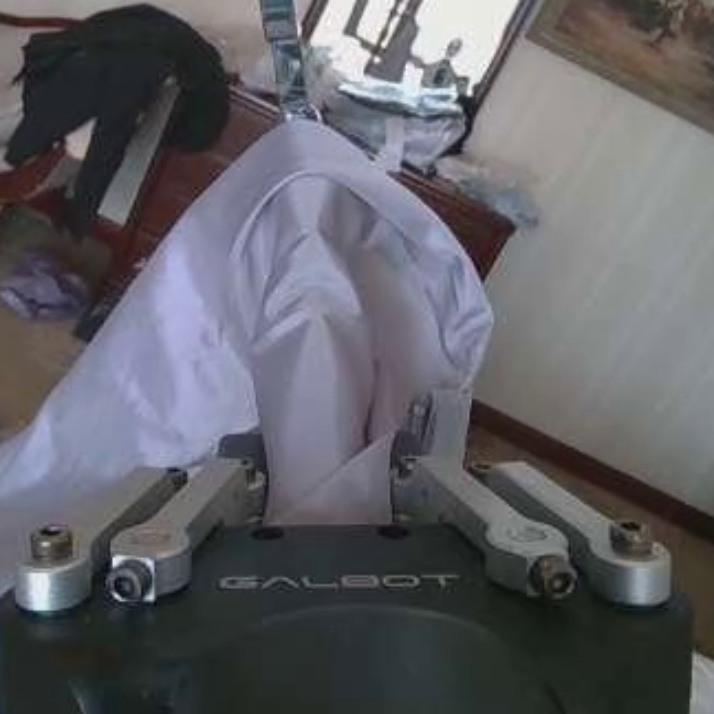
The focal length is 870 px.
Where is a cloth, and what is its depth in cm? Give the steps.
Location: (98, 69)
Opposite edges: (16, 164), (200, 35)
Span in pixels = √((200 - 16)² + (164 - 35)²) = 225 px
Real span ≈ 70.0 cm
Depth = focal length × real span / span in pixels = 870 × 70.0 / 225 = 270.7 cm
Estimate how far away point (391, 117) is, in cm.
280.9
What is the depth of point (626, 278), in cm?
327.4
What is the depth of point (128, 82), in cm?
253.4
